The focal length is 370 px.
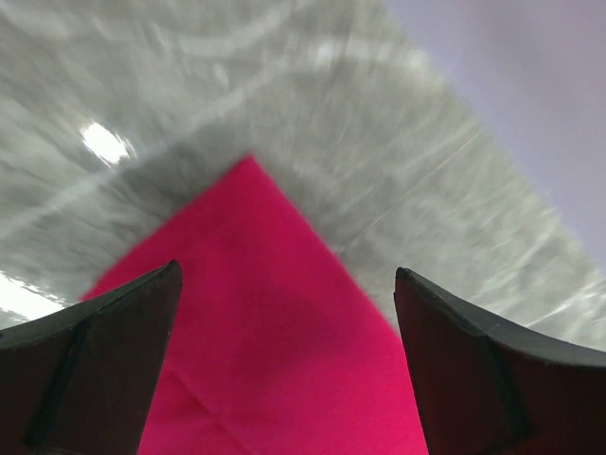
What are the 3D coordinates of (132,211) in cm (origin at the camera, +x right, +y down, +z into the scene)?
(-7.8, -0.8, 17.0)

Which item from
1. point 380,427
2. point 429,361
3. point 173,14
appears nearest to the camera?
point 429,361

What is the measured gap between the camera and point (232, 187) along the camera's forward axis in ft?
0.604

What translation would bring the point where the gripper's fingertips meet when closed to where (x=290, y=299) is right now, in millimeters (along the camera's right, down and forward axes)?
(0, 20, 53)

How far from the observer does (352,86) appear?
7.84 inches

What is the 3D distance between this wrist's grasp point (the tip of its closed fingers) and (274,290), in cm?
5.2

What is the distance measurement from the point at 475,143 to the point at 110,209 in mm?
214

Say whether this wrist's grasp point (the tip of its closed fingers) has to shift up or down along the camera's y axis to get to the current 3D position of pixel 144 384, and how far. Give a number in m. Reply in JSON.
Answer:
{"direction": "down", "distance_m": 0.031}

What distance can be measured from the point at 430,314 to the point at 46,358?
0.311 ft

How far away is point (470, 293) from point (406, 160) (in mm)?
105

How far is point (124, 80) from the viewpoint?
0.161m

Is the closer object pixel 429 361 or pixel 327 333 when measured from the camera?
pixel 429 361

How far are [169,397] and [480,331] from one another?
0.161m

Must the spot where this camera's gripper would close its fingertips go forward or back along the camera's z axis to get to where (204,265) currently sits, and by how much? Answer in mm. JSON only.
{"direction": "forward", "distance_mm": 35}

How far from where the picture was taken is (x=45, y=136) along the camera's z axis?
6.06 inches

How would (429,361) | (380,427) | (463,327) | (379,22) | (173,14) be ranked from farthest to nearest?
(380,427), (379,22), (173,14), (429,361), (463,327)

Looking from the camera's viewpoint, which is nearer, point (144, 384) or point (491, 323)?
point (491, 323)

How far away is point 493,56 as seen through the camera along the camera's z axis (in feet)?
0.736

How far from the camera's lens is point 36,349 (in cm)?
7.0

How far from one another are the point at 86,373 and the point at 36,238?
101mm

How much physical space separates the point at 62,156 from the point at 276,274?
11.2cm

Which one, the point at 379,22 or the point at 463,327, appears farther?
the point at 379,22

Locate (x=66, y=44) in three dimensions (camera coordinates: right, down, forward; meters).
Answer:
(-0.097, -0.077, 0.152)

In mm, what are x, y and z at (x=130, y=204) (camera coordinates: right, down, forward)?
(-79, -12, 169)

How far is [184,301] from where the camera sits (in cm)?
18.2

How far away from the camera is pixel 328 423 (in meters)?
0.221

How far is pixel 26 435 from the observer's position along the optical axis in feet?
0.230
